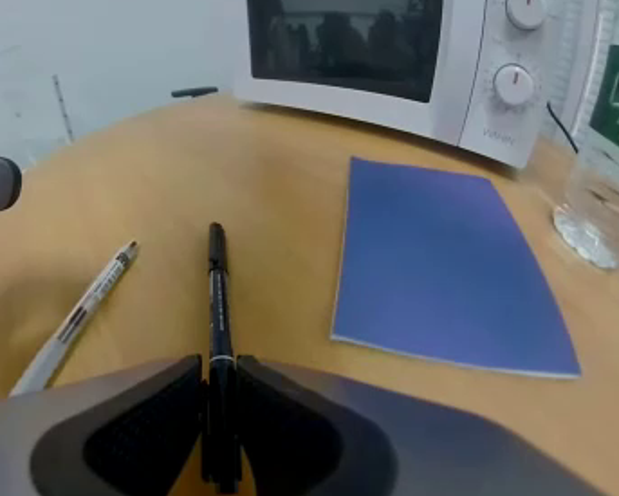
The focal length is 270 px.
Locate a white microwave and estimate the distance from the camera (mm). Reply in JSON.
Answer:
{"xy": [378, 38], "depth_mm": 275}

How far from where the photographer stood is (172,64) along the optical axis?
1127 mm

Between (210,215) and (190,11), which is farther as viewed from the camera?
(190,11)

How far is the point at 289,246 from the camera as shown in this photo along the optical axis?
0.18 meters

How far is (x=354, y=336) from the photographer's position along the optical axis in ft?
0.45

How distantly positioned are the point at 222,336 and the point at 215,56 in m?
1.58

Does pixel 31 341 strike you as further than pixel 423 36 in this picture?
No

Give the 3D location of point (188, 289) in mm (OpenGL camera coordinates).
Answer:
(-68, -25, -146)

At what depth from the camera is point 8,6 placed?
489mm

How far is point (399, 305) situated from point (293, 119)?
32.9 centimetres

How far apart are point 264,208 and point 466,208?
0.568ft

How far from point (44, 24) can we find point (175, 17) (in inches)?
28.08

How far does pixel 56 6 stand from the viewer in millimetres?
647

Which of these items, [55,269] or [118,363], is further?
[55,269]

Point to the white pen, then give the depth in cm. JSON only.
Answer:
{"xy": [78, 311], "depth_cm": 11.3}

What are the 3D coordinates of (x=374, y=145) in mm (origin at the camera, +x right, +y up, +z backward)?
(82, 121, -326)

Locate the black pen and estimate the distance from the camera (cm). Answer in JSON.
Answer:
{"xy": [219, 314], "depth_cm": 12.7}

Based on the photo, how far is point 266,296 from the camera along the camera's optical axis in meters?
0.15

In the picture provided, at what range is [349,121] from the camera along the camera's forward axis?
39.1 cm

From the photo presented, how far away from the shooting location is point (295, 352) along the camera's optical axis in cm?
12.8
